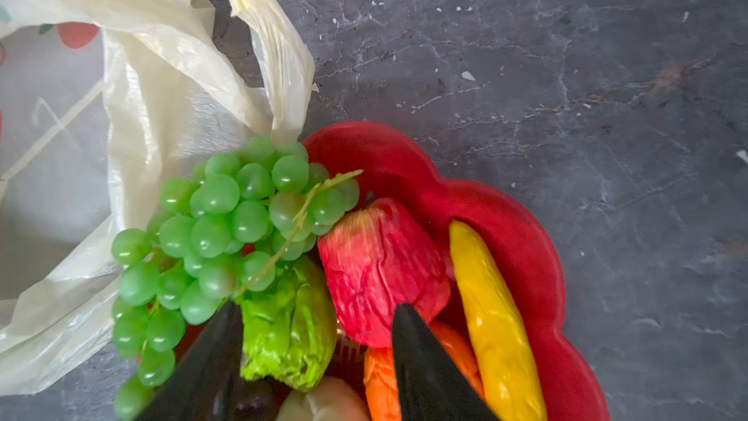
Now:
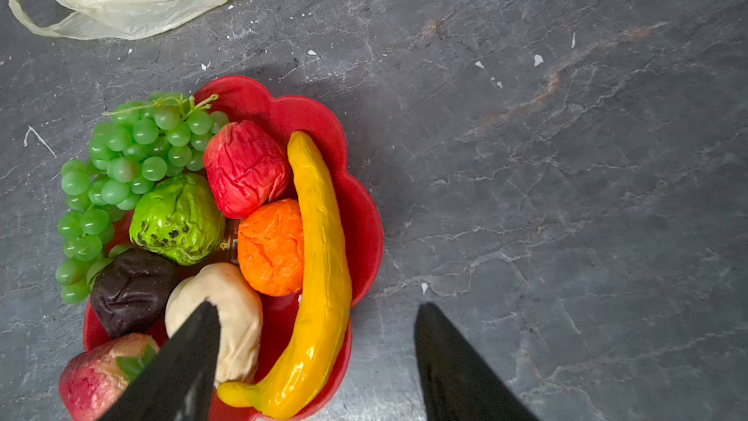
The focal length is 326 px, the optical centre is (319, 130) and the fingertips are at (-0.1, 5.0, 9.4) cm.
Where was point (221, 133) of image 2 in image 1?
[364, 232]
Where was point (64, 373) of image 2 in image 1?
out of view
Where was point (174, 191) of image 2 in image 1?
[284, 305]
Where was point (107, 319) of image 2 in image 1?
out of view
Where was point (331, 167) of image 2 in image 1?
[521, 305]
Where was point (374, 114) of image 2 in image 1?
[558, 196]
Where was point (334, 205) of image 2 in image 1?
[538, 390]
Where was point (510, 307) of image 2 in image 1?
out of view
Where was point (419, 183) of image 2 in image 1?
[616, 316]
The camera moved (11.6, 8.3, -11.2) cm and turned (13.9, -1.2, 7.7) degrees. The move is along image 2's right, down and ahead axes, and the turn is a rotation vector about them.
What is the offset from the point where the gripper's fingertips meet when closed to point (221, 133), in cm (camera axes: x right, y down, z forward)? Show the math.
In image 1: (364, 232)
Lens distortion: small
Without the rotation = (364, 232) rotated by (-13.9, 1.2, -7.7) degrees = (397, 320)
Shift in y = 320 - 133 = 187 px
Pixels from centre = 320 - 130 = 190 px
Depth = (focal length × move down - pixels from centre × move ahead) / shift = (326 × 8.3 - 190 × (-11.2)) / 187 = (2705.8 - (-2128)) / 187 = 4833.8 / 187 = 25.8 cm
Right of the camera = (x - centre x) × depth / focal length = (221 - 319) × 25.8 / 326 = -7.8 cm
Down from the camera = (y - centre y) × depth / focal length = (133 - 130) × 25.8 / 326 = 0.2 cm
From the fingertips = (right, down, depth) - fingertips = (-7.8, 0.2, 25.8) - (-0.1, 5.0, 9.4) = (-7.7, -4.8, 16.4) cm
Between the fingers? no
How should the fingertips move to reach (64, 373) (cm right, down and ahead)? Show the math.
In image 1: out of view, so can't triangulate
Depth ≈ 21.5 cm
Right of the camera ≈ -16.8 cm
Down from the camera ≈ 15.0 cm
From the fingertips = (right, down, depth) - fingertips = (-16.8, 15.0, 21.5) - (-0.1, 5.0, 9.4) = (-16.7, 10.0, 12.1) cm
Between the fingers? no
